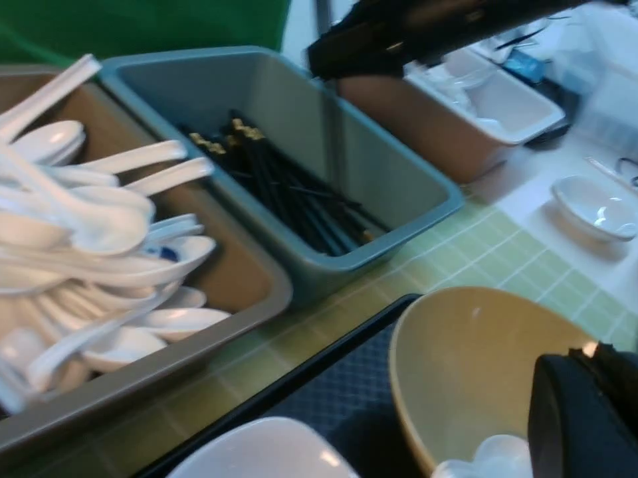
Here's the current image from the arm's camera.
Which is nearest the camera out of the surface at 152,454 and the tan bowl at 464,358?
surface at 152,454
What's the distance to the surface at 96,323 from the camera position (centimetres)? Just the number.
37.2
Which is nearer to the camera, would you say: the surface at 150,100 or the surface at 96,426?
surface at 96,426
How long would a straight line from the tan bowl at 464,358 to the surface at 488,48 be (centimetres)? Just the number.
70.6
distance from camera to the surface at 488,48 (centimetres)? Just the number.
103.0
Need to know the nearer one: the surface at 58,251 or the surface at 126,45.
surface at 58,251
